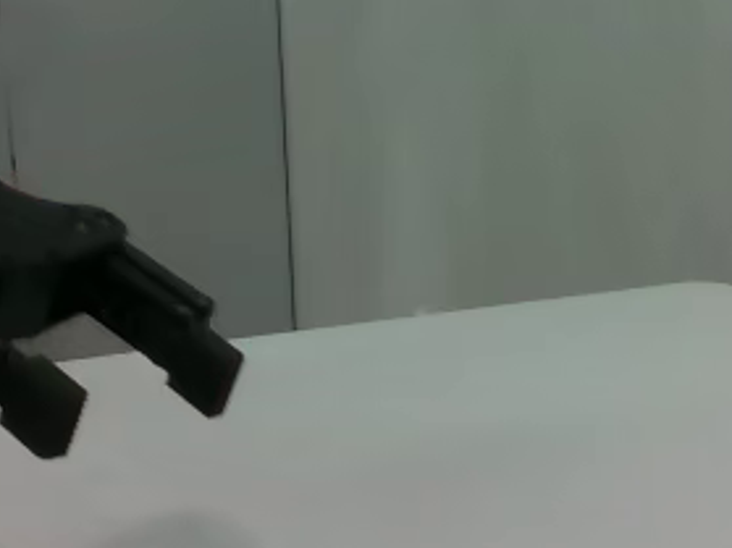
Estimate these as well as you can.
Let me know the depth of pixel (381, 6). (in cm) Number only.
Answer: 144.8
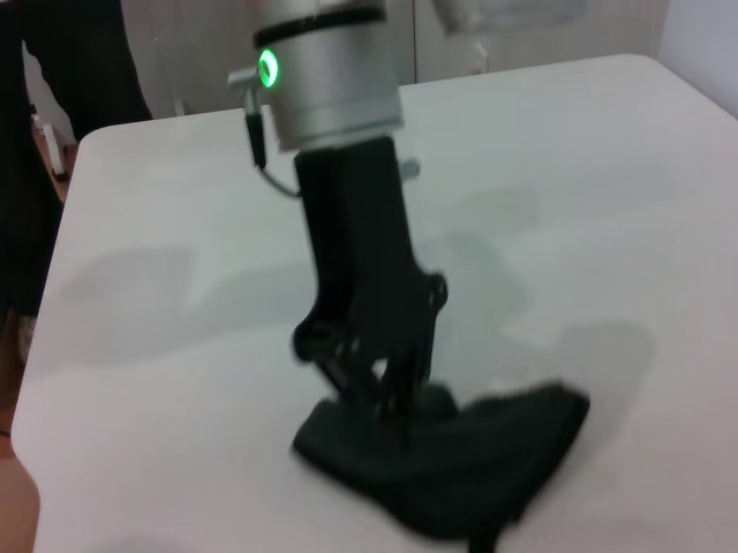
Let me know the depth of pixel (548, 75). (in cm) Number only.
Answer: 71.1
